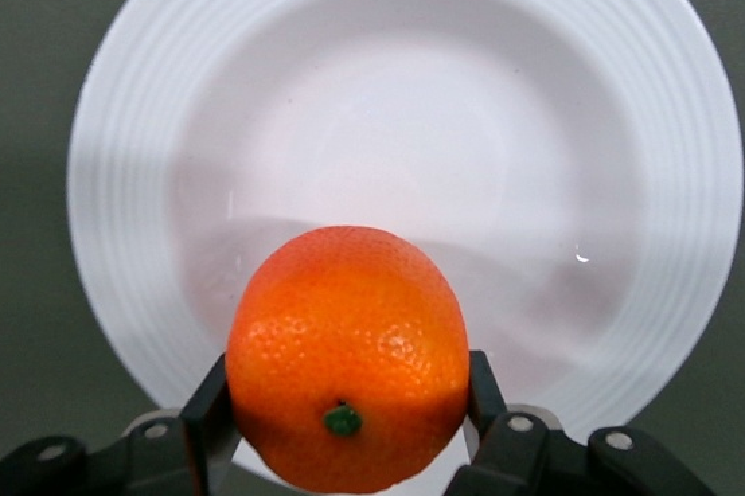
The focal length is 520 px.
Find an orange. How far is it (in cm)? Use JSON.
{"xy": [346, 358], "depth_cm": 12.0}
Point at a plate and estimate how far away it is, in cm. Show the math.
Position in the image: (404, 129)
Opposite edges: (74, 119), (741, 172)
Span in the image = sqrt((741 - 74)**2 + (172 - 119)**2) = 669 px
Real span ~ 22.0 cm
Depth = focal length * real span / span in the image = 520 * 22.0 / 669 = 17.1 cm
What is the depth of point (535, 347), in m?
0.197
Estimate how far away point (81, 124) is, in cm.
16.4
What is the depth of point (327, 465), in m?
0.126
